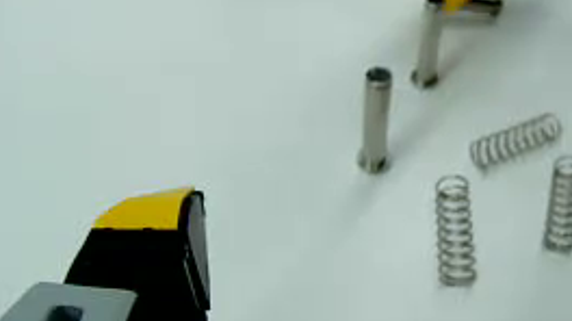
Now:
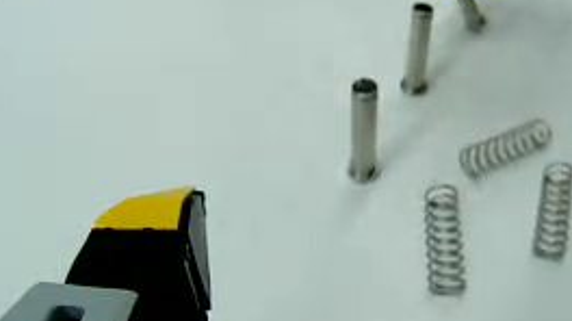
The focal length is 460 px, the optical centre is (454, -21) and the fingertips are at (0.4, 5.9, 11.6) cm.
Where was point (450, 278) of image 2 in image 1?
[460, 269]
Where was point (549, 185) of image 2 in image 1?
[559, 178]
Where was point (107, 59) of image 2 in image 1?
[112, 49]
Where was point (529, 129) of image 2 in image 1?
[540, 122]
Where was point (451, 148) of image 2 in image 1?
[462, 140]
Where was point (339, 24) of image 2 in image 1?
[340, 23]
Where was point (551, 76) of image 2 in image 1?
[560, 72]
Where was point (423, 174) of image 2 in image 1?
[434, 166]
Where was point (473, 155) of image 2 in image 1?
[484, 147]
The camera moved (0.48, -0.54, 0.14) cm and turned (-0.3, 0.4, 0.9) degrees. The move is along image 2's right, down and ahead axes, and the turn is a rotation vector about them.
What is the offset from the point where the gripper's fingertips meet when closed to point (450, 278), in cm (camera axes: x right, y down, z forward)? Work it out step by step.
Match in image 1: (460, 269)
Lens distortion: too large to triangulate
Estimated depth: about 17.0 cm
Right of the camera: about -0.2 cm
Down from the camera: about 13.0 cm
Offset = (right, down, depth) - fingertips = (-0.2, 13.0, 17.0) - (0.4, 5.9, 11.6) = (-0.6, 7.1, 5.4) cm
Is that point where the fingertips would close? no
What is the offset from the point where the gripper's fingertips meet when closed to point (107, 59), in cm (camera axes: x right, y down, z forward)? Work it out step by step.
Match in image 1: (112, 49)
Lens distortion: too large to triangulate
Estimated depth: about 24.2 cm
Right of the camera: about -23.4 cm
Down from the camera: about 5.4 cm
Offset = (right, down, depth) - fingertips = (-23.4, 5.4, 24.2) - (0.4, 5.9, 11.6) = (-23.8, -0.5, 12.6) cm
Is that point where the fingertips would close? no
